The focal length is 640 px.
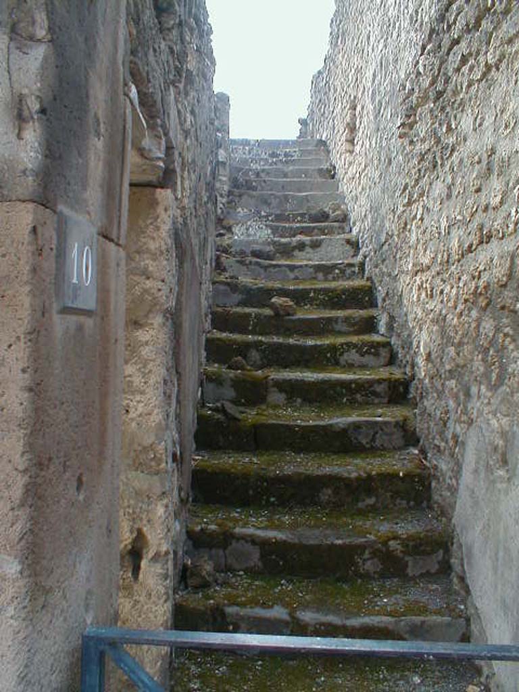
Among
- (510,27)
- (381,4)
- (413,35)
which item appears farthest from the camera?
(381,4)

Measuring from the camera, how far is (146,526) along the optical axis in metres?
2.33

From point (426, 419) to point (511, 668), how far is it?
144 centimetres

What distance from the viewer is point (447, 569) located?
2.89 m

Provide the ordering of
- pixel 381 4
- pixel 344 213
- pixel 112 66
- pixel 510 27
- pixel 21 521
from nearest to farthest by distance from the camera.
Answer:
1. pixel 21 521
2. pixel 112 66
3. pixel 510 27
4. pixel 381 4
5. pixel 344 213

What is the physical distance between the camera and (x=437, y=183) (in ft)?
10.4

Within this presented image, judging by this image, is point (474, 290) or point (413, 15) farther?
point (413, 15)

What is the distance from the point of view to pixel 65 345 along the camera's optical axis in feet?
3.89

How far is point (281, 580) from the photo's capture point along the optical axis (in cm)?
287

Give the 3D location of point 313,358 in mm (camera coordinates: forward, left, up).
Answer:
(4219, -354, -82)

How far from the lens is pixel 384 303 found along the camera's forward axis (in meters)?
4.42

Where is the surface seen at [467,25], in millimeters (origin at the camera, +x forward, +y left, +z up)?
(2703, -881, 1355)

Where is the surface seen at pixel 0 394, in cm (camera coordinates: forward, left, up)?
(104, 42, -8)

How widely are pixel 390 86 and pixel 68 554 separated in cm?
396

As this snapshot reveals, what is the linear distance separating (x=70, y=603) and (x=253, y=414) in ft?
8.19

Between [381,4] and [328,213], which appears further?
[328,213]

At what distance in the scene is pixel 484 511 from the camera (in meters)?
2.41

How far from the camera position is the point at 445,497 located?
2.98m

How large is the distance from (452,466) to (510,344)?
880mm

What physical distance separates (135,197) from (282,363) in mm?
2073

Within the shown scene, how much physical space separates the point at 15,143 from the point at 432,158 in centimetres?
265

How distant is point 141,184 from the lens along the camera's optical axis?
2.33 metres
